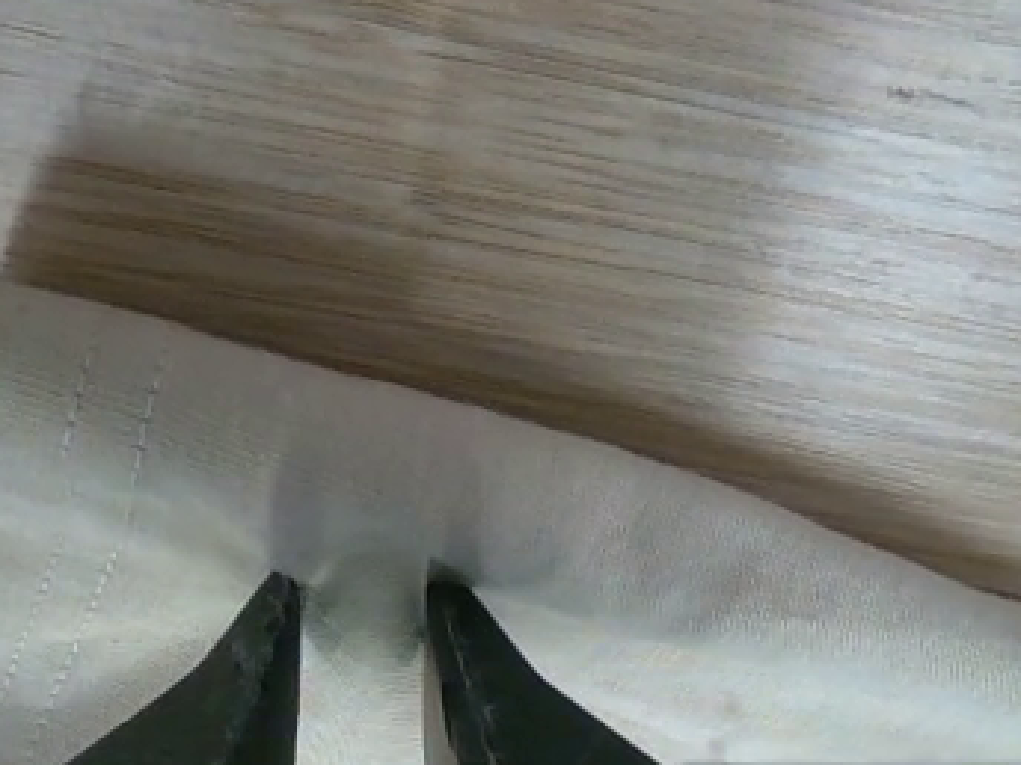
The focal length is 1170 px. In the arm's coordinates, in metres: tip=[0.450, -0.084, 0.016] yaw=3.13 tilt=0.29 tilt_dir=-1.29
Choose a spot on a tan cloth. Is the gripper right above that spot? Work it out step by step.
Tan cloth: pixel (132, 467)
Spot straight below the gripper: (369, 597)
Error right in the image ≈ -0.028 m
Error up in the image ≈ 0.020 m
Image right, in the arm's axes = (cos(yaw), sin(yaw)) = (cos(3.13), sin(3.13)) = (-1.000, 0.012)
Image up, in the arm's axes = (-sin(yaw), cos(yaw)) = (-0.012, -1.000)
Move = error right * image right + error up * image up = -0.028 * (-1.000, 0.012) + 0.020 * (-0.012, -1.000) = (0.028, -0.020) m
Target = tip + move = (0.450, -0.084) + (0.028, -0.020) = (0.478, -0.104) m
Distance to move = sqrt(0.028^2 + (-0.020)^2) = 0.034 m
Lined up (within 0.02 m)? 0.034 >= 0.02, so no
